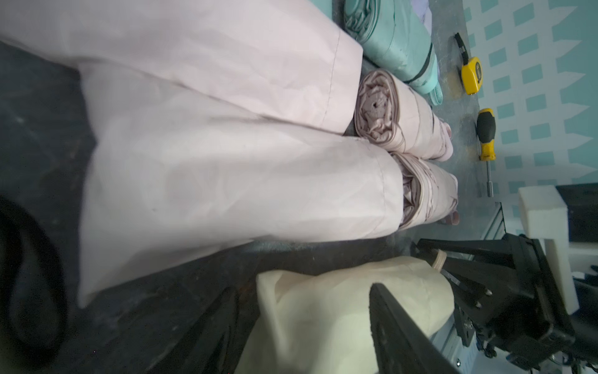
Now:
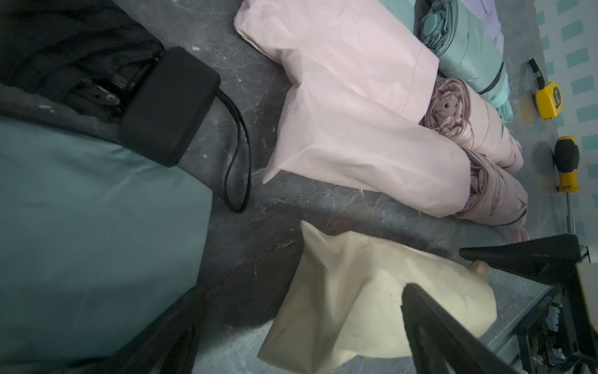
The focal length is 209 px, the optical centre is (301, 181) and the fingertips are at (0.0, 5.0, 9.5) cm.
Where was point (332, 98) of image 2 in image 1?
[190, 145]
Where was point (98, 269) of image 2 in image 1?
out of view
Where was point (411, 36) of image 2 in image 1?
[326, 20]
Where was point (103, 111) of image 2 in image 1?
out of view
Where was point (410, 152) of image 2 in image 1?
[328, 192]
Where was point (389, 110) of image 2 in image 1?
[303, 127]
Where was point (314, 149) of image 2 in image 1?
[154, 247]
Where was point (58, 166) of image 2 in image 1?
out of view
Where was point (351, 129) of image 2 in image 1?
[228, 191]
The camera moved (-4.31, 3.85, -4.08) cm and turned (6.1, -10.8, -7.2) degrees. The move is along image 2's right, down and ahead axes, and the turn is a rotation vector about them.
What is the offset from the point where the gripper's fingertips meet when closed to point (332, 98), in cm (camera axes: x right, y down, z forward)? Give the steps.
Same point in image 1: (190, 145)
Lens distortion: small
Without the rotation = (190, 145) rotated by (-6.1, 10.8, 7.2) degrees = (241, 159)
Parallax in x = 241 - 332 = -91 px
Pixels from centre = 241 - 301 = -60 px
Depth = (focal length * move right - pixels from centre * move ahead) / parallax = (209 * (-4.31) - (-60) * (-4.08)) / (-91) = (-900.79 - 244.8) / (-91) = -1145.59 / (-91) = 12.6 cm
Right of the camera: about 1.8 cm
Down from the camera: about -4.7 cm
Offset = (right, down, depth) - fingertips = (1.8, -4.7, 12.6) - (0.0, 5.0, 9.5) = (1.8, -9.7, 3.1) cm
Between the fingers? no
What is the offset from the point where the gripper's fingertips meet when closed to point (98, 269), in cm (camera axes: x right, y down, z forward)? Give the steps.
Same point in image 1: out of view, so can't triangulate
Depth: about 7.7 cm
Right of the camera: about -7.5 cm
Down from the camera: about 3.0 cm
Offset = (right, down, depth) - fingertips = (-7.5, 3.0, 7.7) - (0.0, 5.0, 9.5) = (-7.5, -2.0, -1.8) cm
Between the fingers? no
